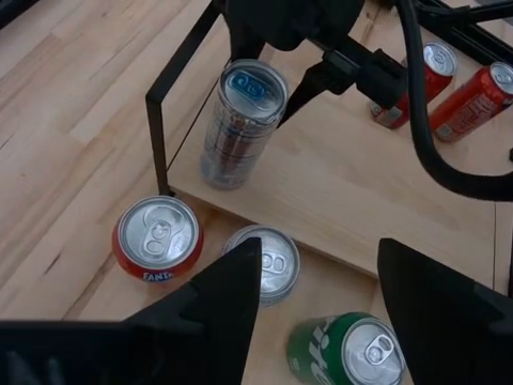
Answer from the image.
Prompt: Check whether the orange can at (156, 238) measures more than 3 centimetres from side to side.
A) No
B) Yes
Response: B

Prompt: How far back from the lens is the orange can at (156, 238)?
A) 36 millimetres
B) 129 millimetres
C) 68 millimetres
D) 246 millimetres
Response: D

